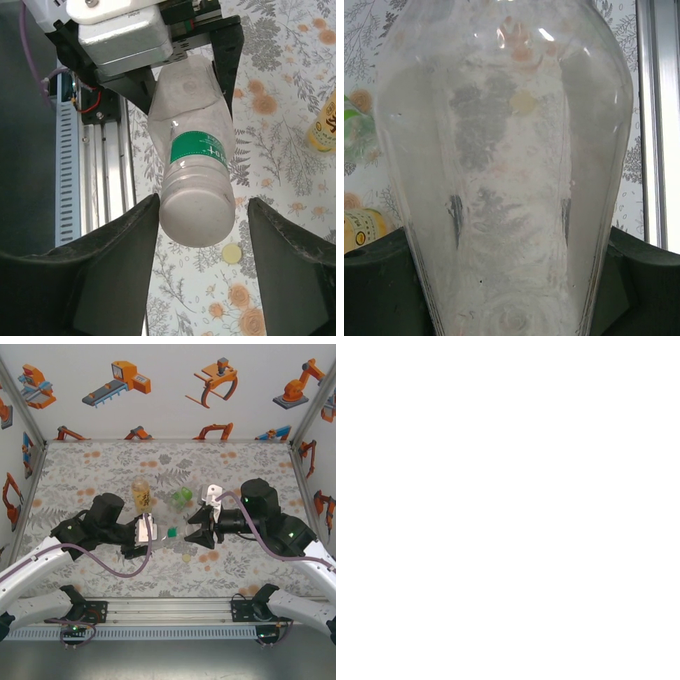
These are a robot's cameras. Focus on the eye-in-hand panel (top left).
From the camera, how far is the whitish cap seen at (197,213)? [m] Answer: I'd estimate 0.138 m.
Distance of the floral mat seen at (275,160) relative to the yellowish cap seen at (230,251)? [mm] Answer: Somewhere around 173 mm.
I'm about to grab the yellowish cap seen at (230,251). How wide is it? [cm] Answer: Approximately 3.2 cm.
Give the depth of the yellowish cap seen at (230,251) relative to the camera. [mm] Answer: 424 mm from the camera.
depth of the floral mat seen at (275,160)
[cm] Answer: 47.7 cm.
